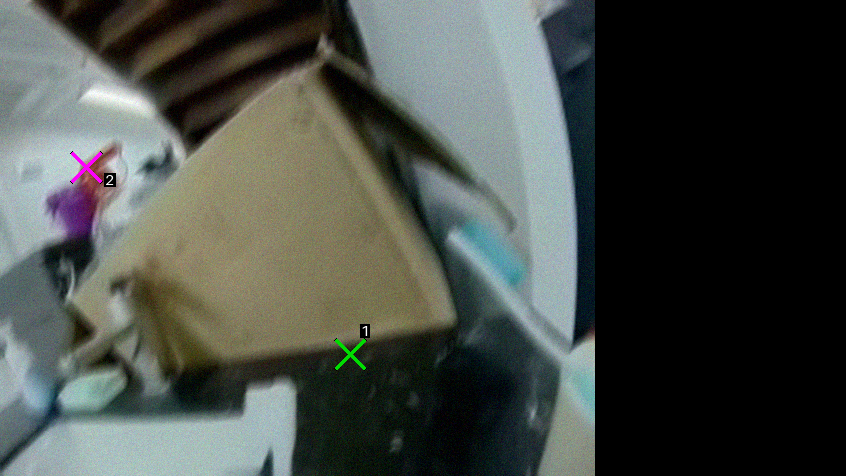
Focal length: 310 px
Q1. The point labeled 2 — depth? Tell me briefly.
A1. Depth: 54.5 cm.

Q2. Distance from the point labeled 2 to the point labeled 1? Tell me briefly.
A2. Best guess: 57.8 cm.

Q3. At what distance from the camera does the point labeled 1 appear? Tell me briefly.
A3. Close to 34.6 cm.

